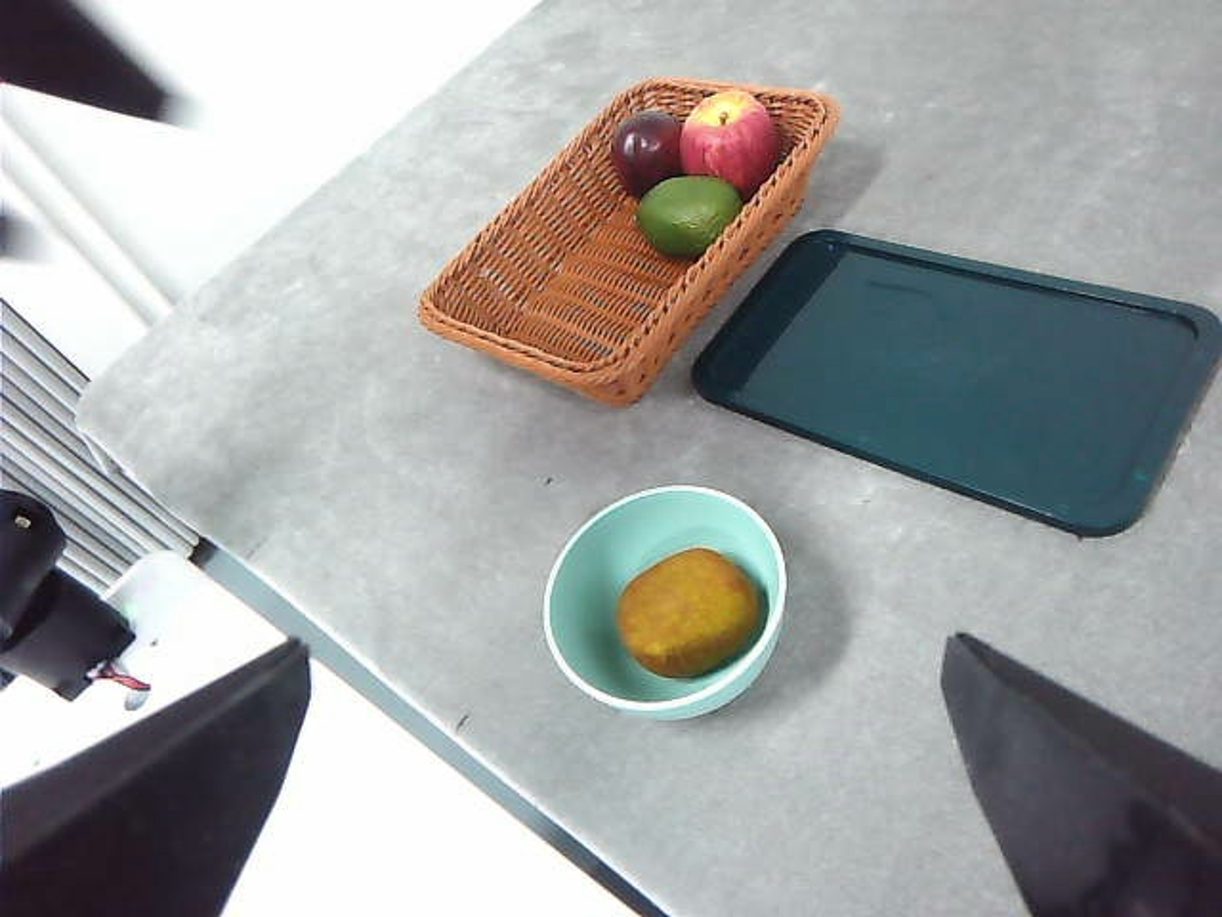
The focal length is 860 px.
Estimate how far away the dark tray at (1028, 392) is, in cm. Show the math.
Real size ≈ 26.6 cm
Edge pixels: (754, 287), (1178, 434)
Size in the image = √((1178 - 754)² + (434 - 287)²) = 449 px
Distance from the camera = focal length × real size / size in the image = 860 × 26.6 / 449 = 50.9 cm
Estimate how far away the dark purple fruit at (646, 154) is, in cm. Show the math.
Real size ≈ 5.2 cm
Edge pixels: (611, 154), (678, 154)
Size in the image = 678 - 611 = 67 px
Distance from the camera = focal length × real size / size in the image = 860 × 5.2 / 67 = 66.7 cm
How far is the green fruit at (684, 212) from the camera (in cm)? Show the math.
Real size ≈ 6.2 cm
Edge pixels: (653, 244), (719, 178)
Size in the image = √((719 - 653)² + (244 - 178)²) = 93 px
Distance from the camera = focal length × real size / size in the image = 860 × 6.2 / 93 = 57.3 cm
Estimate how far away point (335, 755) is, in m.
0.477
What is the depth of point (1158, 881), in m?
0.080
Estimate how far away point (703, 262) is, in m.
0.536
